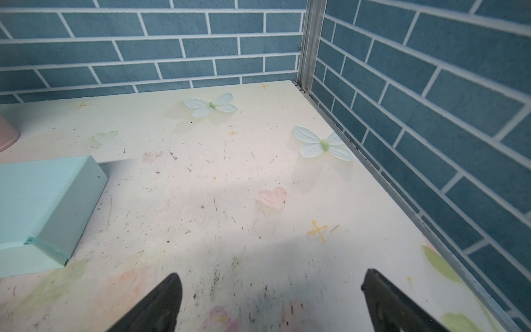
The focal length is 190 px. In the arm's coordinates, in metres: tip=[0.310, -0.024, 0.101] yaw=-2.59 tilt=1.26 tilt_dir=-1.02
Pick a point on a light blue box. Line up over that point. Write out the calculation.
Light blue box: at (50, 192)
Spot straight below the gripper: (265, 320)
Gap right in the picture ≈ -0.211 m
Gap up in the picture ≈ 0.088 m
Picture right, in the arm's axes = (cos(yaw), sin(yaw)) = (cos(-2.59), sin(-2.59)) = (-0.852, -0.524)
Picture up, in the arm's axes = (-sin(yaw), cos(yaw)) = (0.524, -0.852)
Move = gap right × picture right + gap up × picture up = -0.211 × (-0.852, -0.524) + 0.088 × (0.524, -0.852) = (0.226, 0.036) m
Goal = tip + move = (0.310, -0.024) + (0.226, 0.036) = (0.536, 0.012) m
Length of the move = √(0.226² + 0.036²) = 0.229 m
Already lined up (within 0.02 m)? 0.229 ≥ 0.02, so no
